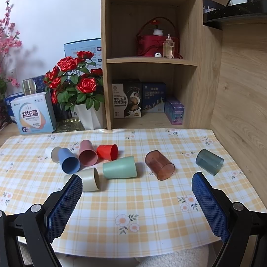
| the spot at <109, 124> distance from lens (millimetres) | 738 |
| the spot at <134, 126> / the spot at <67, 27> distance (millimetres) | 812 |
| less depth (the spot at <67, 27> vs the spot at <236, 32>) | spot at <236, 32> |
| the spot at <215, 62> distance from viewpoint (millimetres) | 597 |
| the spot at <159, 106> range from camera (millimetres) | 1010 |
